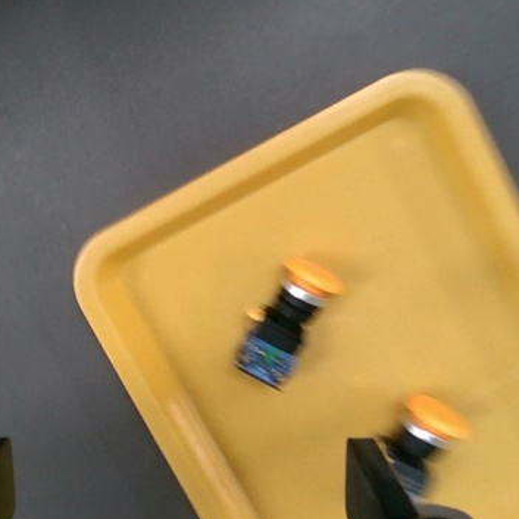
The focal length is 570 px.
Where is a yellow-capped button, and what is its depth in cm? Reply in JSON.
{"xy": [308, 274], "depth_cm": 34.6}
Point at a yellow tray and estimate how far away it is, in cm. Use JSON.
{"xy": [388, 188], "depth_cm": 36.3}
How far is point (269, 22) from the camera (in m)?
0.358
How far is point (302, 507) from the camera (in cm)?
40.4
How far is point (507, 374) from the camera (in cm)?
37.3
